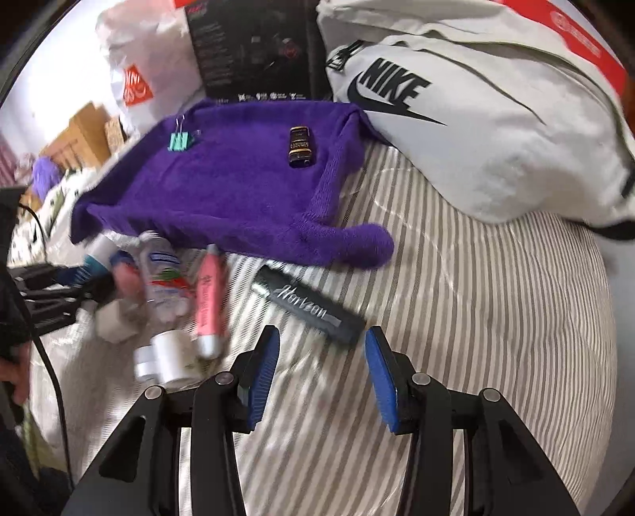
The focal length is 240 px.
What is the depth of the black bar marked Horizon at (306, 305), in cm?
15.1
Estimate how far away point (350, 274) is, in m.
0.171
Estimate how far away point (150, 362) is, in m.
0.122
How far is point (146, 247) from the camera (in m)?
0.156
